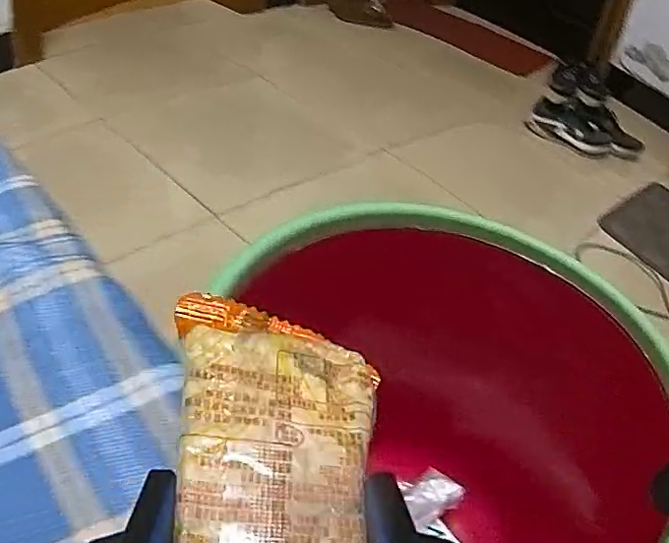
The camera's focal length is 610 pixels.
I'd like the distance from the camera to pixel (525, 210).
1.39 m.

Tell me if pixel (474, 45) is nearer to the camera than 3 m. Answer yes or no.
Yes.

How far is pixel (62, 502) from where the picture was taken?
0.16 m.

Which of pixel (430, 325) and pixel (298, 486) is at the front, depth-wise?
Pixel (298, 486).

